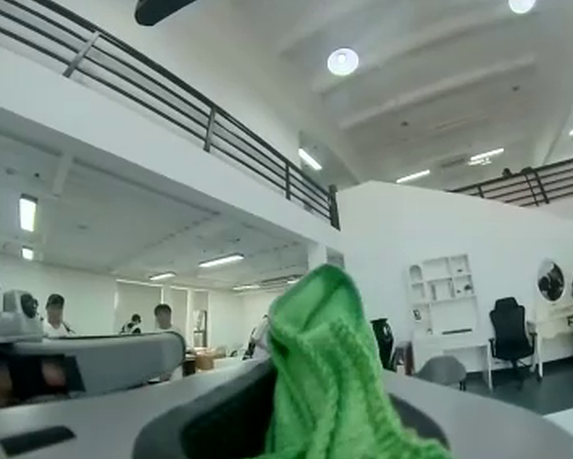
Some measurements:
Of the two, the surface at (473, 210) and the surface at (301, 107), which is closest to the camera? surface at (473, 210)
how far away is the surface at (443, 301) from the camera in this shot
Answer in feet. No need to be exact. 9
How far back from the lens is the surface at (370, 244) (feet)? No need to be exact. 12
